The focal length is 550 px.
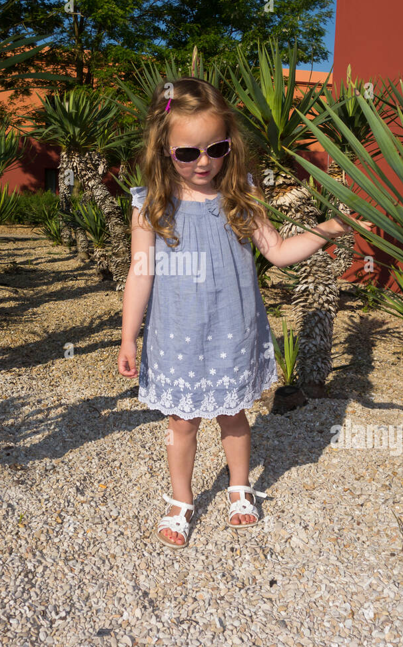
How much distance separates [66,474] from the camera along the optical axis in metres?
2.40

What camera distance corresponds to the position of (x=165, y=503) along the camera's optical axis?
227 cm

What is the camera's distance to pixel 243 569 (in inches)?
75.1

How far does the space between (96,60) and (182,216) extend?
49.5 feet

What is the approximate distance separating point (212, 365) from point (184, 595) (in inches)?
28.7

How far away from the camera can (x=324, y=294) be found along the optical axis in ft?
10.9

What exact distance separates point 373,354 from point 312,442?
75.9 inches

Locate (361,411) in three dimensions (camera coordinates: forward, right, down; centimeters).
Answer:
(310, 87, 48)

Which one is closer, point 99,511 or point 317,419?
point 99,511

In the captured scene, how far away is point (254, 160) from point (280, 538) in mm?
1411

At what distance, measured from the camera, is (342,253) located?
6.45 m

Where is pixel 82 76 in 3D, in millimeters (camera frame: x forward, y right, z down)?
(15476, -3450, -7139)

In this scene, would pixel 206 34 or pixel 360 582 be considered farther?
pixel 206 34

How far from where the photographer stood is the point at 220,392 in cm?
190

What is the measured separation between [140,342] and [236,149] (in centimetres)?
271

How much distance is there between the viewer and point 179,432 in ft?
6.53

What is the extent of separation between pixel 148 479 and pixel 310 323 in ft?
4.74

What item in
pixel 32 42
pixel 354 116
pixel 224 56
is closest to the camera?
pixel 32 42

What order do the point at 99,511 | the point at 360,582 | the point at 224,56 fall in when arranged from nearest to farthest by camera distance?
the point at 360,582, the point at 99,511, the point at 224,56

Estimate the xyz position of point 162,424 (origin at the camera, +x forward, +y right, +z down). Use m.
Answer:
(2.99, -0.21, 0.54)

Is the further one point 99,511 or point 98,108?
point 98,108

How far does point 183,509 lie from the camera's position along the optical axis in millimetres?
2064

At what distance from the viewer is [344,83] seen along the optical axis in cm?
604
